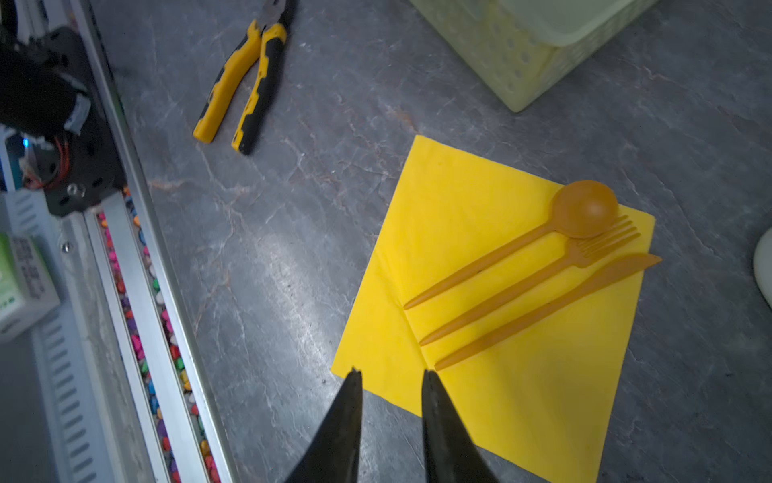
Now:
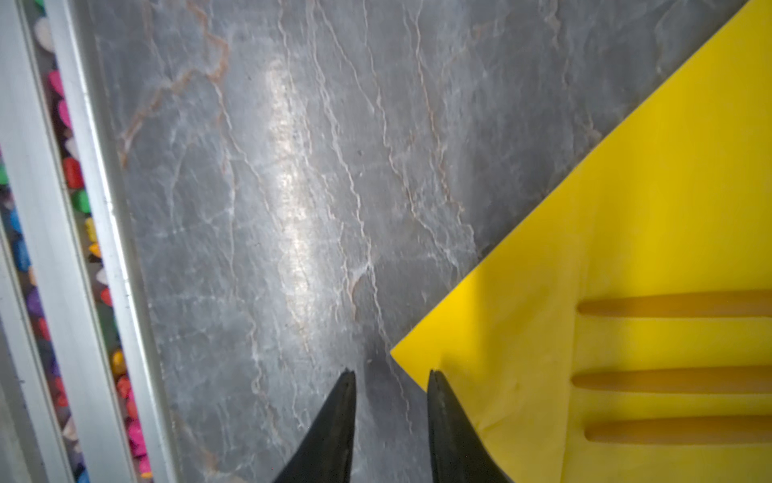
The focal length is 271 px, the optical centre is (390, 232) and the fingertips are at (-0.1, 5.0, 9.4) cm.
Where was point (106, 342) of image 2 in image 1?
[197, 437]
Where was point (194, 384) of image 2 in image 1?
[243, 436]
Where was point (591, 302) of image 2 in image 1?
[407, 303]
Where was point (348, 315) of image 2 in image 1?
[306, 361]
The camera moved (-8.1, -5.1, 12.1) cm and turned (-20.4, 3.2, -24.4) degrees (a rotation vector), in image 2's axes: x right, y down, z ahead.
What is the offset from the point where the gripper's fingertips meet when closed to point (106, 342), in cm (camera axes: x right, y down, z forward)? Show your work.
Same point in image 1: (197, 437)
Lens distortion: small, but non-square pixels can throw off triangulation
Depth by eye ~ 11.6 cm
Right of the camera ~ -12.2 cm
Down from the camera ~ 4.4 cm
From the fingertips = (right, down, depth) - fingertips = (-12.2, 4.4, 11.6) - (-0.1, 5.0, 9.4) = (-12.1, -0.6, 2.2) cm
If I closed now, would that point be between the fingertips? no
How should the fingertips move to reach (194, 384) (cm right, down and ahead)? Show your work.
Same point in image 1: (243, 436)
Lens distortion: small
With the camera's turn undone = (243, 436) rotated by (20.4, -3.2, 24.4) degrees = (199, 251)
Shift in y = 251 - 384 = -133 px
Pixels from centre = 251 - 232 = 19 px
Depth = (focal length * move down - pixels from centre * move ahead) / shift = (271 * (-5.1) - 19 * 12.1) / (-133) = (-1382.1 - 229.9) / (-133) = -1612 / (-133) = 12.1 cm
Right of the camera ~ -8.8 cm
Down from the camera ~ 6.4 cm
From the fingertips = (right, down, depth) - fingertips = (-8.8, 6.4, 12.1) - (-0.1, 5.0, 9.4) = (-8.7, 1.4, 2.7) cm
If I closed now, would that point be between the fingertips? no
